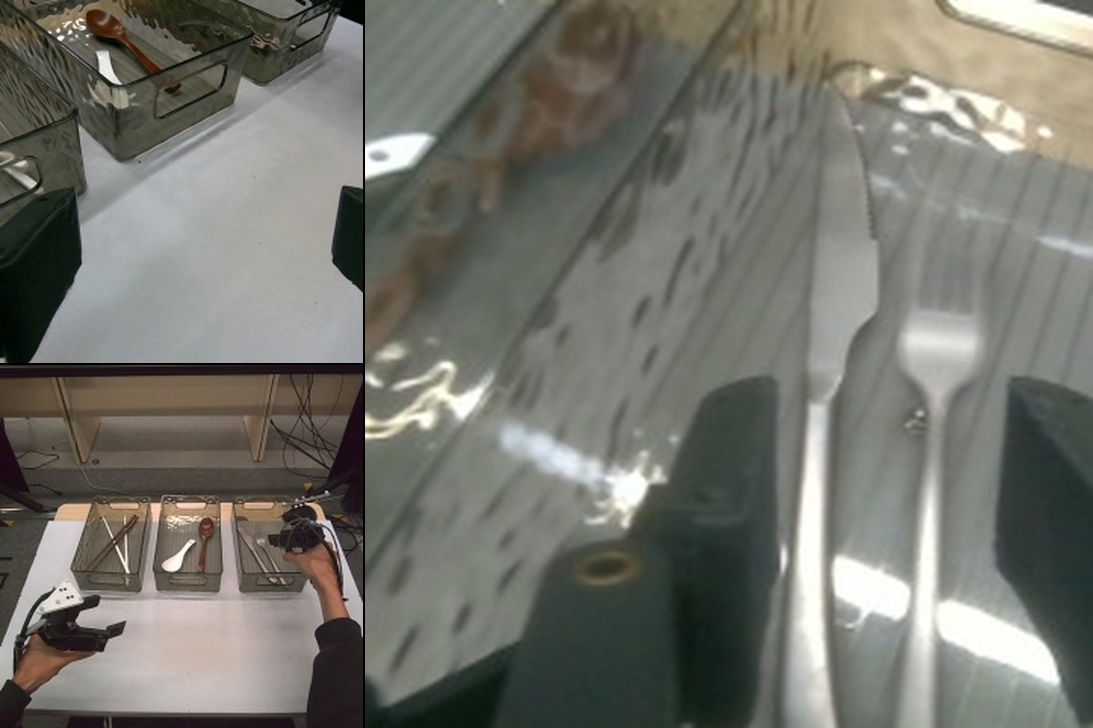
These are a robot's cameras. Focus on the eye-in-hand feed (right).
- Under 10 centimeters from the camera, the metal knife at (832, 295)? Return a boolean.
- False
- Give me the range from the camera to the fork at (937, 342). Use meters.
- The range from the camera to the fork at (937, 342) is 0.230 meters.
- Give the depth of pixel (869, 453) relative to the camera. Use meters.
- The camera is separated from pixel (869, 453) by 0.217 meters.
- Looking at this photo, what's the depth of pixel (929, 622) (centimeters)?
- The distance between the lens and pixel (929, 622) is 19.5 centimeters.
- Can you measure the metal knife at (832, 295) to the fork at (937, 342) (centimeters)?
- From the metal knife at (832, 295) to the fork at (937, 342) it is 3.5 centimeters.
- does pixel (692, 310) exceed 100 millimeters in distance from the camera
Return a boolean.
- True
